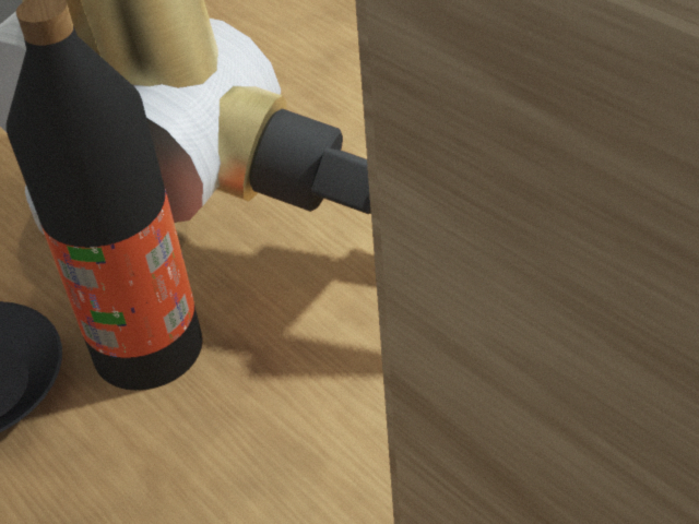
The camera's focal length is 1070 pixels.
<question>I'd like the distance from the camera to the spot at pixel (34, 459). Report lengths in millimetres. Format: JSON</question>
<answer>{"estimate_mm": 784}</answer>
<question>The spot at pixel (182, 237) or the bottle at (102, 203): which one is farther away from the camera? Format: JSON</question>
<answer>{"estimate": "spot at pixel (182, 237)"}</answer>
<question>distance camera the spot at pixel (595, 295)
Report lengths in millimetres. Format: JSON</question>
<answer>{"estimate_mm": 315}</answer>
